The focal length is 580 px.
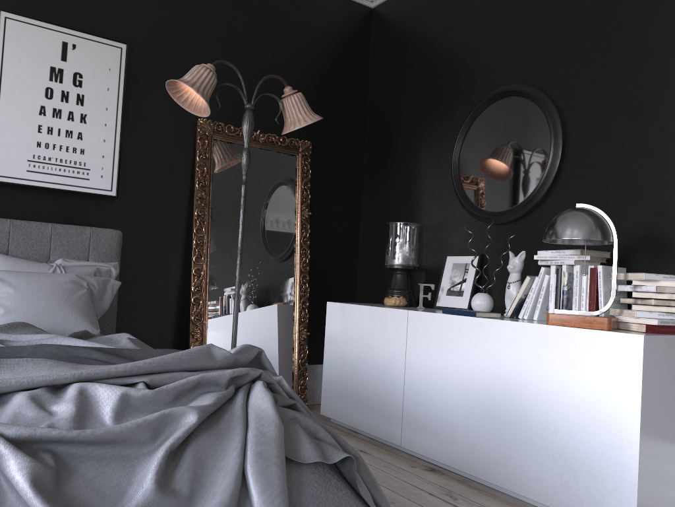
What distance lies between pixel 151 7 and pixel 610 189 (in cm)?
331

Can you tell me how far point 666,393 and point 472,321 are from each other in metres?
0.98

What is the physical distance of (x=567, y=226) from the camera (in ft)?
8.88

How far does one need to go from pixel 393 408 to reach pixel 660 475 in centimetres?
157

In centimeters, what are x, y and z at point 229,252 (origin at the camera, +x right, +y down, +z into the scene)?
(-82, -10, 440)

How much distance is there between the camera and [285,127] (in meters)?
4.06

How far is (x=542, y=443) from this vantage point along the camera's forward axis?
277 centimetres

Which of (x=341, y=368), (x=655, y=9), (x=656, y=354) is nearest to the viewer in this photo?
(x=656, y=354)

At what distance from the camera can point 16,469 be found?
50.8 inches

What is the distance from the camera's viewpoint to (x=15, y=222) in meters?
3.58

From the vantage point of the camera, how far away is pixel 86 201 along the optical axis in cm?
394

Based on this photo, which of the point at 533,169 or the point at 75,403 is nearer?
the point at 75,403

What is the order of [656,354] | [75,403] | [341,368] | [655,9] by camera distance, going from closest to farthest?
1. [75,403]
2. [656,354]
3. [655,9]
4. [341,368]

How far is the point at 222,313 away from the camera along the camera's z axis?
4.33 m

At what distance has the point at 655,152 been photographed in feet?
10.1

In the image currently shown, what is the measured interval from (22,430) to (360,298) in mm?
3900

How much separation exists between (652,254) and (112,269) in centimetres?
323

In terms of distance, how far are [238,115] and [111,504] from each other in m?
3.63

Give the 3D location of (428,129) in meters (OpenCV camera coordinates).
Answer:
(0.71, -1.05, 4.56)

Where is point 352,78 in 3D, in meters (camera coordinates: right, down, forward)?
(0.14, -1.65, 5.17)

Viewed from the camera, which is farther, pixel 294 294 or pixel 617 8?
pixel 294 294

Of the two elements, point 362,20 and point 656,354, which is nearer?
point 656,354

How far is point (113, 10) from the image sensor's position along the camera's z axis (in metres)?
4.03
